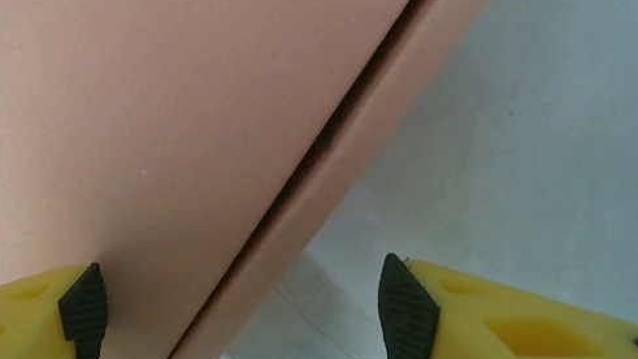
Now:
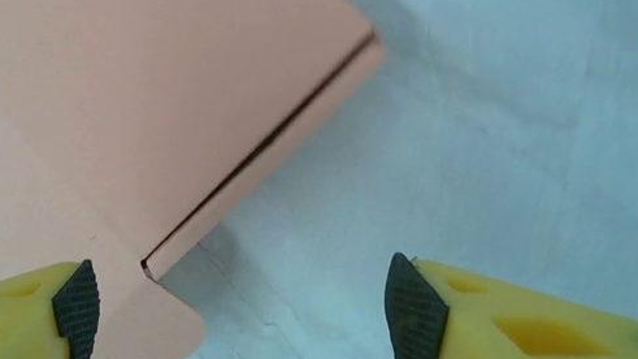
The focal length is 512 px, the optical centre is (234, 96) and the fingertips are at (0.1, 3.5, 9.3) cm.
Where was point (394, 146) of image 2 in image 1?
[556, 76]
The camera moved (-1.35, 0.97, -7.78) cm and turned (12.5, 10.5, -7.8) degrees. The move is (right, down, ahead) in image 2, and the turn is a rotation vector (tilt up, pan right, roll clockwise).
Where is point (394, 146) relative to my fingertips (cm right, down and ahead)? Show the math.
Match in image 1: (556, 76)
Lens distortion: small
Corrected for the turn = (556, 76) rotated by (-12.5, -10.5, 7.8) degrees = (435, 221)
Parallax in y = 221 - 146 = 75 px
Pixels from centre = 221 - 96 = 125 px
Depth = (focal length * move down - pixels from centre * move ahead) / parallax = (512 * 0.97 - 125 * (-7.78)) / 75 = (496.64 - (-972.5)) / 75 = 1469.14 / 75 = 19.6 cm
Right of the camera = (x - centre x) * depth / focal length = (394 - 234) * 19.6 / 512 = 6.1 cm
Down from the camera = (y - centre y) * depth / focal length = (146 - 96) * 19.6 / 512 = 1.9 cm
Offset = (right, down, depth) - fingertips = (6.1, 1.9, 19.6) - (0.1, 3.5, 9.3) = (6.0, -1.6, 10.3) cm
If I closed now, would that point be between the fingertips? no
